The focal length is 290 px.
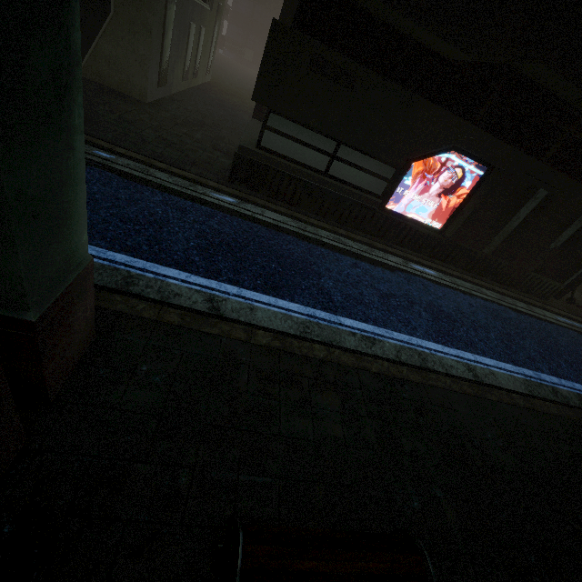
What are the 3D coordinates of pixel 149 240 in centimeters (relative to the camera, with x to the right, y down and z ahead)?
(-235, -84, 484)

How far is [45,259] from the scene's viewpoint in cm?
196

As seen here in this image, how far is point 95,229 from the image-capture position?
14.9ft

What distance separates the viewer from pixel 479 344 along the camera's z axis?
6.52 metres

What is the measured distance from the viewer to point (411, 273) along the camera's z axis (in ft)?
26.5

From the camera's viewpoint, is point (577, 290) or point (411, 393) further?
point (577, 290)

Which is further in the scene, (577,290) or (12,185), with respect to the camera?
(577,290)

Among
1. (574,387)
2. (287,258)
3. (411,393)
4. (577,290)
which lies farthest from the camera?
(577,290)

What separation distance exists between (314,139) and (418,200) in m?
3.42

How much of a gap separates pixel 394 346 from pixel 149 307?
4.05 m

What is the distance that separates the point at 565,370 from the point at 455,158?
5.98m

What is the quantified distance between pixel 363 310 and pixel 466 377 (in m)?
2.25

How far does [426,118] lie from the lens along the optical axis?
703cm

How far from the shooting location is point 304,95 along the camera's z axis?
21.9 ft

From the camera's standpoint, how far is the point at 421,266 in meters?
8.80

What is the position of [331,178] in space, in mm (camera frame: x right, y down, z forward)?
(1130, -3136, 8125)

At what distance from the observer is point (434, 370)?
17.1ft

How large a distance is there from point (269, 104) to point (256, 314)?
17.1ft

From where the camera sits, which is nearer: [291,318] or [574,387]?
[291,318]

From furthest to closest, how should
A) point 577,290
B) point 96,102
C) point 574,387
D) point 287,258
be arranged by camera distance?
point 577,290
point 96,102
point 574,387
point 287,258

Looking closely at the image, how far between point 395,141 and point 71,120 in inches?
288

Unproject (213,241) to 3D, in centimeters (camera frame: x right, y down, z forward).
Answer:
(-148, -94, 554)

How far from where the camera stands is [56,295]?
7.14 feet
